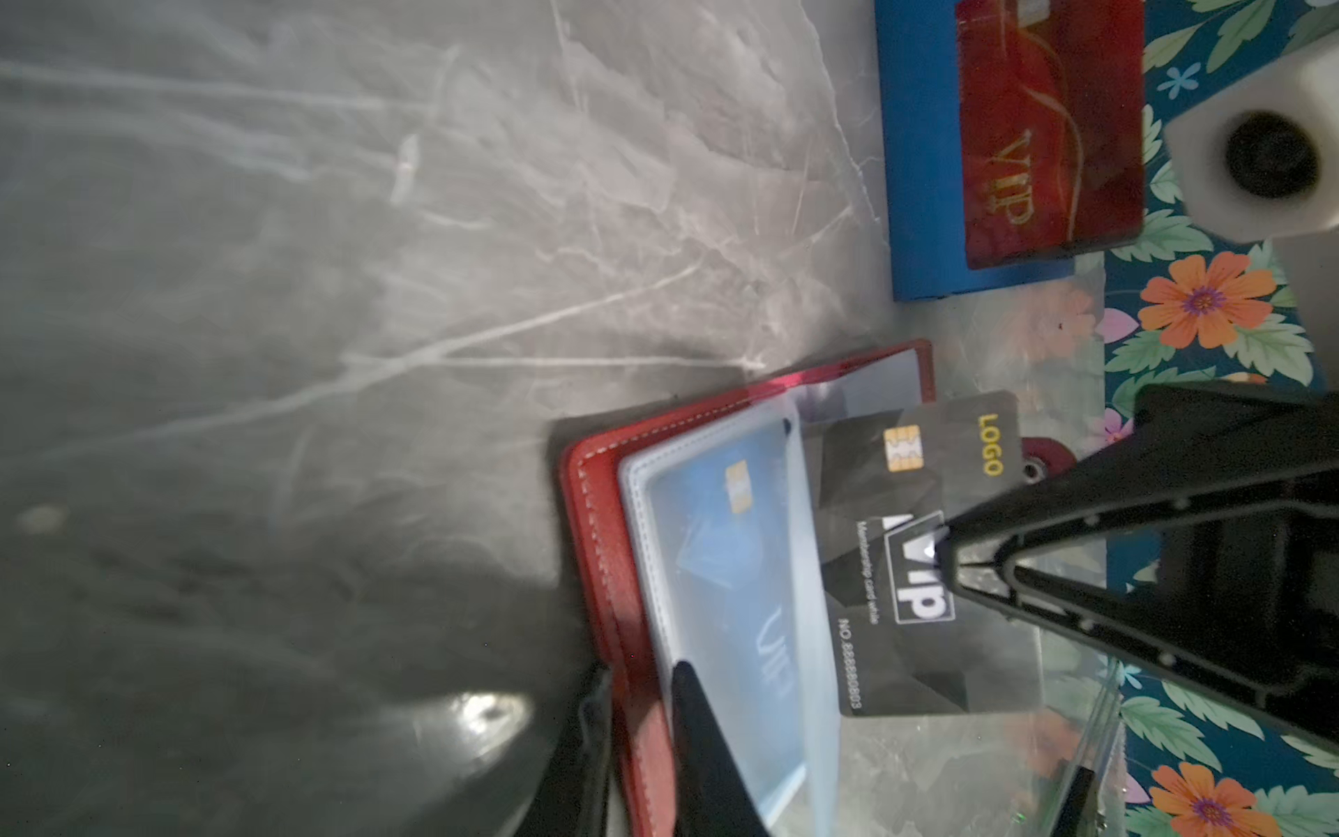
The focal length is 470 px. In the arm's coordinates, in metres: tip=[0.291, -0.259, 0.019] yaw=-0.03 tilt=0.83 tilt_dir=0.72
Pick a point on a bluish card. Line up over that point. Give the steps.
Bluish card: at (724, 549)
Spot straight below the gripper: (645, 681)
Error right in the picture ≈ 0.021 m
Error up in the picture ≈ 0.022 m
Picture right, in the arm's axes = (cos(yaw), sin(yaw)) = (cos(-0.03), sin(-0.03)) = (1.000, -0.030)
Picture up, in the arm's axes = (-sin(yaw), cos(yaw)) = (0.030, 1.000)
Move = error right * picture right + error up * picture up = 0.021 * (1.000, -0.030) + 0.022 * (0.030, 1.000) = (0.022, 0.021) m
New position = tip + move = (0.291, -0.259) + (0.022, 0.021) = (0.313, -0.238) m
Length of the move = sqrt(0.022^2 + 0.021^2) = 0.030 m
Lined up before moving (within 0.02 m)? 0.030 >= 0.02, so no
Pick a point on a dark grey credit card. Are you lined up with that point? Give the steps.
Dark grey credit card: at (905, 565)
Spot straight below the gripper: (645, 681)
Error right in the picture ≈ 0.075 m
Error up in the picture ≈ 0.014 m
Picture right, in the arm's axes = (cos(yaw), sin(yaw)) = (cos(-0.03), sin(-0.03)) = (1.000, -0.030)
Picture up, in the arm's axes = (-sin(yaw), cos(yaw)) = (0.030, 1.000)
Move = error right * picture right + error up * picture up = 0.075 * (1.000, -0.030) + 0.014 * (0.030, 1.000) = (0.075, 0.012) m
New position = tip + move = (0.291, -0.259) + (0.075, 0.012) = (0.366, -0.247) m
Length of the move = sqrt(0.075^2 + 0.012^2) = 0.076 m
Lined up (within 0.02 m)? 0.076 >= 0.02, so no
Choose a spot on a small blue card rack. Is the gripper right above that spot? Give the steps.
Small blue card rack: at (920, 145)
Spot straight below the gripper: (645, 681)
Error right in the picture ≈ 0.117 m
Error up in the picture ≈ 0.146 m
Picture right, in the arm's axes = (cos(yaw), sin(yaw)) = (cos(-0.03), sin(-0.03)) = (1.000, -0.030)
Picture up, in the arm's axes = (-sin(yaw), cos(yaw)) = (0.030, 1.000)
Move = error right * picture right + error up * picture up = 0.117 * (1.000, -0.030) + 0.146 * (0.030, 1.000) = (0.121, 0.142) m
New position = tip + move = (0.291, -0.259) + (0.121, 0.142) = (0.412, -0.117) m
Length of the move = sqrt(0.121^2 + 0.142^2) = 0.187 m
Lined up (within 0.02 m)? 0.187 >= 0.02, so no
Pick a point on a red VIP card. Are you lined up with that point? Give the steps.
Red VIP card: at (1052, 123)
Spot straight below the gripper: (645, 681)
Error right in the picture ≈ 0.140 m
Error up in the picture ≈ 0.145 m
Picture right, in the arm's axes = (cos(yaw), sin(yaw)) = (cos(-0.03), sin(-0.03)) = (1.000, -0.030)
Picture up, in the arm's axes = (-sin(yaw), cos(yaw)) = (0.030, 1.000)
Move = error right * picture right + error up * picture up = 0.140 * (1.000, -0.030) + 0.145 * (0.030, 1.000) = (0.144, 0.141) m
New position = tip + move = (0.291, -0.259) + (0.144, 0.141) = (0.435, -0.118) m
Length of the move = sqrt(0.144^2 + 0.141^2) = 0.202 m
Lined up (within 0.02 m)? 0.202 >= 0.02, so no
